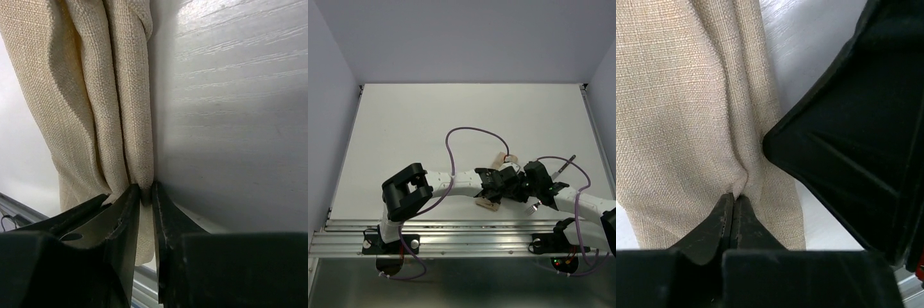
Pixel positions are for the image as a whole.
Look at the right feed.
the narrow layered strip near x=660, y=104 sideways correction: left by 3.5 centimeters
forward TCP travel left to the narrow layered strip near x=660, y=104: 2.4 centimeters
